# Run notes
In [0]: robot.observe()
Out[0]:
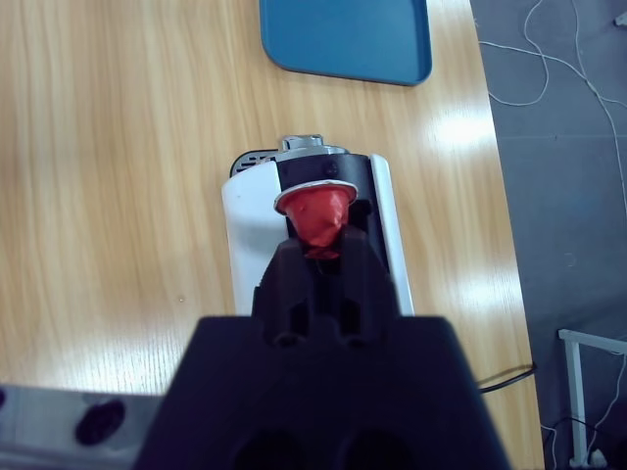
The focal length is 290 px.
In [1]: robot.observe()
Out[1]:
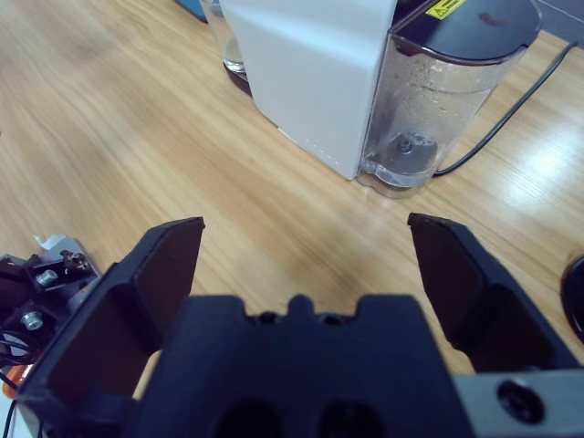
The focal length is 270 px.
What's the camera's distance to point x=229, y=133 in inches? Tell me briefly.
Somewhere near 14.2 inches.
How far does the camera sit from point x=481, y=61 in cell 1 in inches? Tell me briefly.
Approximately 6.0 inches.
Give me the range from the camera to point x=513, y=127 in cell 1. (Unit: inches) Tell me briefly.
About 13.3 inches from the camera.
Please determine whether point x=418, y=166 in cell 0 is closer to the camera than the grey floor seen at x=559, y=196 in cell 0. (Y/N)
Y
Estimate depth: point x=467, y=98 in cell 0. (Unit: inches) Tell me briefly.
The depth is 17.3 inches.
